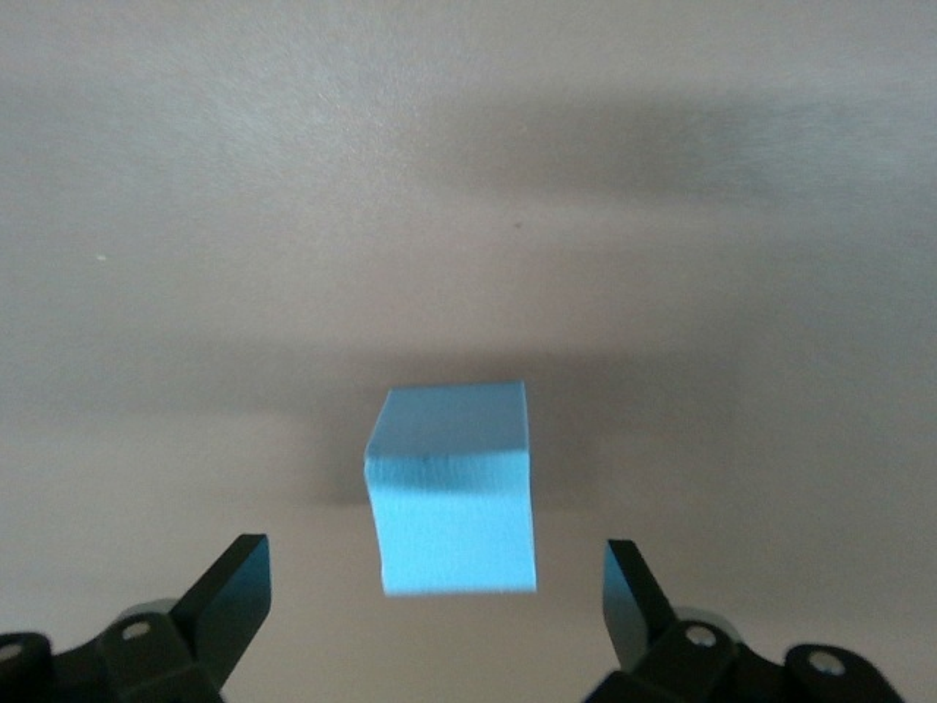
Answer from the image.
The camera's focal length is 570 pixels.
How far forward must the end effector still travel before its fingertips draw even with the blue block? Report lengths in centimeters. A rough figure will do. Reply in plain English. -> About 2 centimetres along the axis.
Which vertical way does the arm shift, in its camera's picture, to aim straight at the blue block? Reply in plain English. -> Should be up.
